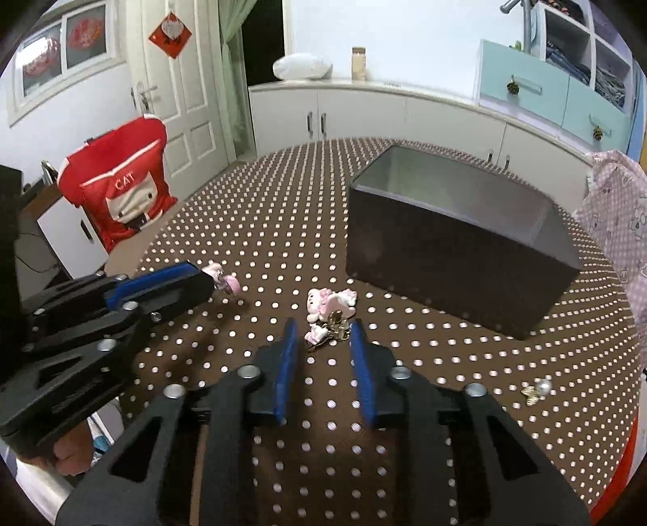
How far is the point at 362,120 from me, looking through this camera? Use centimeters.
approx. 85.9cm

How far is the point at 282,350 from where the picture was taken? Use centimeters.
approx. 9.3cm

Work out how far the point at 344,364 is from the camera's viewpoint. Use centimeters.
approx. 12.4cm

